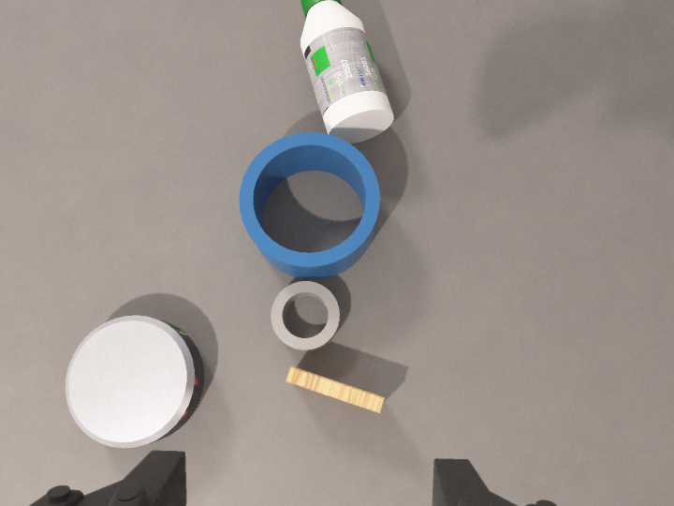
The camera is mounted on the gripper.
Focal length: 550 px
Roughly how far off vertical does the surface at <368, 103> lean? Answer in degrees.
76
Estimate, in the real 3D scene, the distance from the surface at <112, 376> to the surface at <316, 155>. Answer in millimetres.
203
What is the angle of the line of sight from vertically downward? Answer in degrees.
13
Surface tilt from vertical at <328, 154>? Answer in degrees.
0
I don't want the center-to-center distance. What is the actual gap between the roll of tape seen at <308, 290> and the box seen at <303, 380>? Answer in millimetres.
12
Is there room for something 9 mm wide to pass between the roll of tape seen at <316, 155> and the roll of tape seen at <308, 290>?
No
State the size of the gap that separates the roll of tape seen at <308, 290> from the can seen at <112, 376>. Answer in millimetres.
56
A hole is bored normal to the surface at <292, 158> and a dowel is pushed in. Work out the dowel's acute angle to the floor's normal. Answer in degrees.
90
